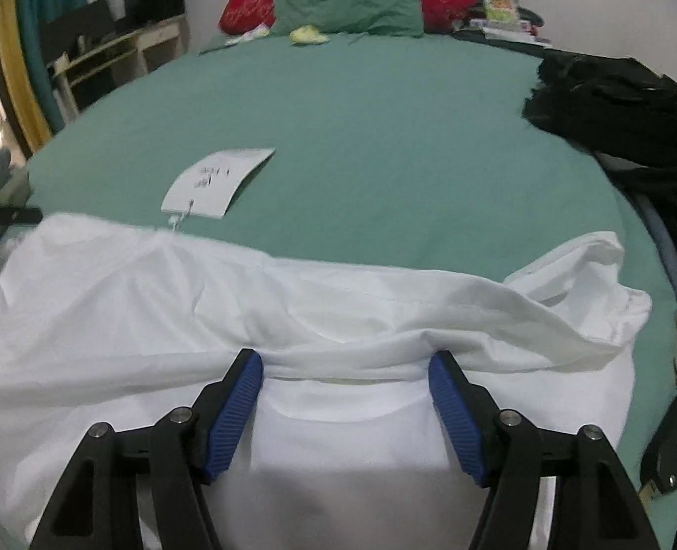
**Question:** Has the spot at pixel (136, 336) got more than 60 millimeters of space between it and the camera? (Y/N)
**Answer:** Y

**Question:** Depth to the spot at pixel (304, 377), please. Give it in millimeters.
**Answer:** Maybe 113 millimeters.

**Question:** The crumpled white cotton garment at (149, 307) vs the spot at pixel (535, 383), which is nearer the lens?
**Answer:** Closer: the spot at pixel (535, 383)

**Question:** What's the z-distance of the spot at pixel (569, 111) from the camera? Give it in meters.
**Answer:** Estimated at 0.220 meters.

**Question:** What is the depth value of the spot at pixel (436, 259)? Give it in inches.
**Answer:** Looks like 6.0 inches.

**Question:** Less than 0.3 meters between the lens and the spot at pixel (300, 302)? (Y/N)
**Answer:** Y

